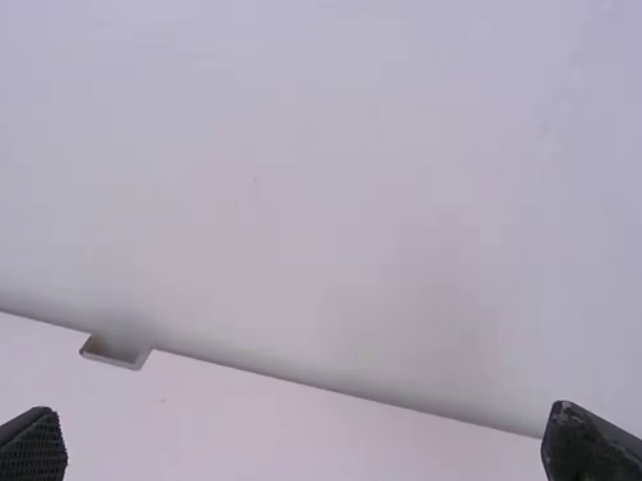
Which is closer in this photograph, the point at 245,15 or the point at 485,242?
the point at 245,15

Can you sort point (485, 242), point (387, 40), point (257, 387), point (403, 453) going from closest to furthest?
point (387, 40), point (485, 242), point (403, 453), point (257, 387)

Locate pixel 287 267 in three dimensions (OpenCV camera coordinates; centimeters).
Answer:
(-3.1, 2.5, 45.6)

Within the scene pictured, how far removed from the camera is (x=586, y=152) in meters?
0.373

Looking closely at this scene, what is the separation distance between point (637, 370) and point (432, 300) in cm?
19.8

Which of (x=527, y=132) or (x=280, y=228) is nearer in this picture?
(x=527, y=132)

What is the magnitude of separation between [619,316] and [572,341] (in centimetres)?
4.4

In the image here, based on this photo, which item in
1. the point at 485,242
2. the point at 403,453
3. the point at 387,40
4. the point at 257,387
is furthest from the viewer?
the point at 257,387

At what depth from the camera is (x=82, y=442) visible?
404mm

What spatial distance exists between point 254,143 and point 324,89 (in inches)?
2.79

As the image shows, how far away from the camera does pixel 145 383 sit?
46.7cm

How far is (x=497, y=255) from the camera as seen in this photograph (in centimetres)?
42.2

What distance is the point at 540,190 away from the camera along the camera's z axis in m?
0.391

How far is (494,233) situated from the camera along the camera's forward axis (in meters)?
0.413

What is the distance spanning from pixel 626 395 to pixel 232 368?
14.85 inches

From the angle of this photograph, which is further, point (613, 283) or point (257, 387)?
point (257, 387)

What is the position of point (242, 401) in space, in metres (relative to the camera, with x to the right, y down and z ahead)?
(-0.075, 0.154, 0.470)

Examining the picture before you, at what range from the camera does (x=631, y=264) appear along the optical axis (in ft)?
1.347

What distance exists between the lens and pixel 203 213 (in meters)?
0.439

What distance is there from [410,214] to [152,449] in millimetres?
293

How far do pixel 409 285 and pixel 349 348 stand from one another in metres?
0.094

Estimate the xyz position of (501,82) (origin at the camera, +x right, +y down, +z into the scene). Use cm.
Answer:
(12.6, -11.1, 35.7)

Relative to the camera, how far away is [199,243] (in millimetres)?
456
